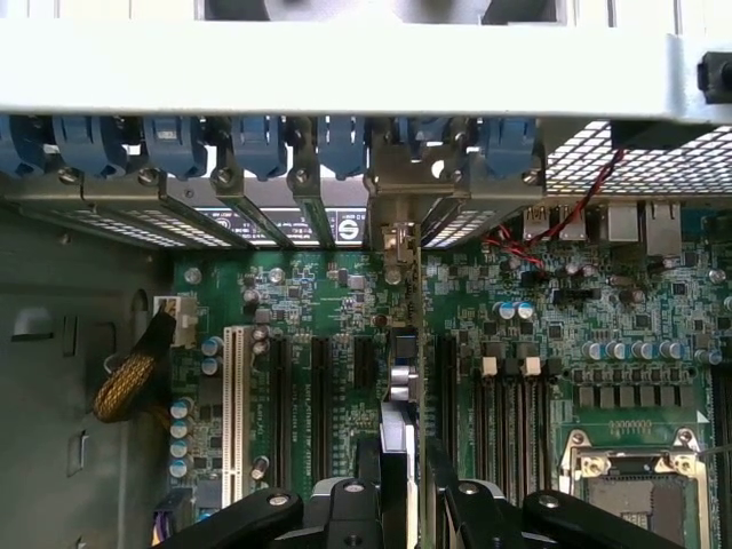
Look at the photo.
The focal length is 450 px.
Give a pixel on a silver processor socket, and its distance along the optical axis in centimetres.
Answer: (x=641, y=486), 22.3 cm
